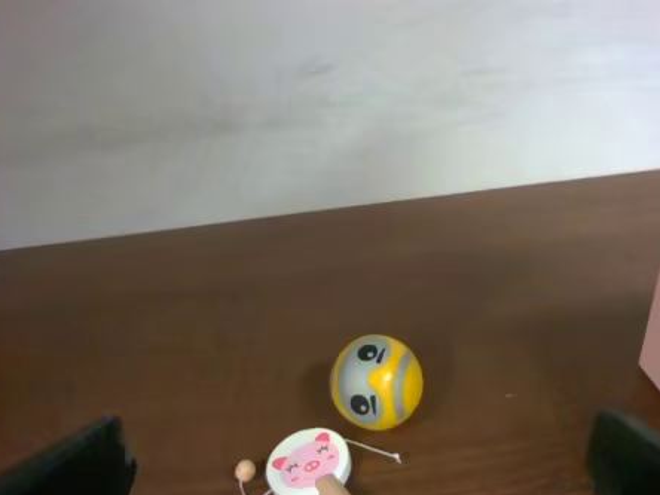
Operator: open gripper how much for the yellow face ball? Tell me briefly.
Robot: Approximately 55 millimetres.
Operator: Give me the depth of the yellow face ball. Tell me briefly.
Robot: Approximately 282 millimetres.
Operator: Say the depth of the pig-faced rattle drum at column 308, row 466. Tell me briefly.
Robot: I'd estimate 281 millimetres.
